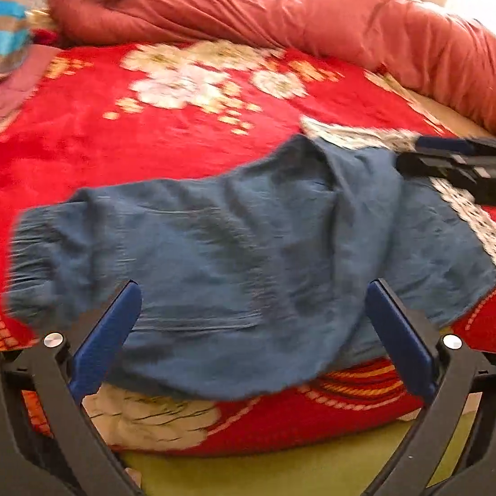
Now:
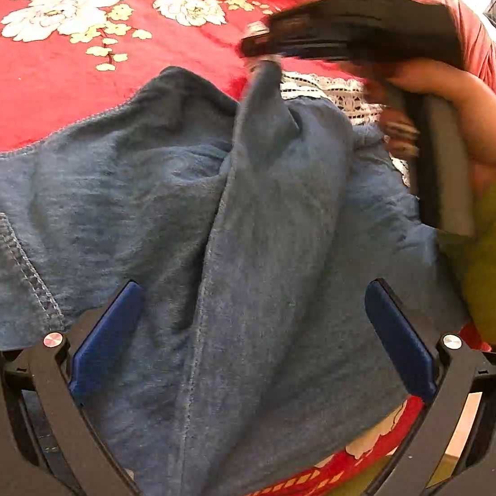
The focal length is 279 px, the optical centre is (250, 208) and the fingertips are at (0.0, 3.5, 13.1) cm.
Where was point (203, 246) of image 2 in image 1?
[328, 239]
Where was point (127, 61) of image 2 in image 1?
[253, 128]
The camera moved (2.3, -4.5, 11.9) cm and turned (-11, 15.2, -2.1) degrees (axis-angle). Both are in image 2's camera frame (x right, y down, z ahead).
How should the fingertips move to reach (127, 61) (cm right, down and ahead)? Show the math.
Match in image 1: (253, 128)
Lens distortion: too large to triangulate
Estimated depth ≈ 19.4 cm
Right of the camera ≈ -10.4 cm
Down from the camera ≈ -12.4 cm
From the fingertips = (right, down, depth) - fingertips = (-10.4, -12.4, 19.4) - (0.0, 3.5, 13.1) = (-10.4, -15.9, 6.3) cm
Between the fingers? no
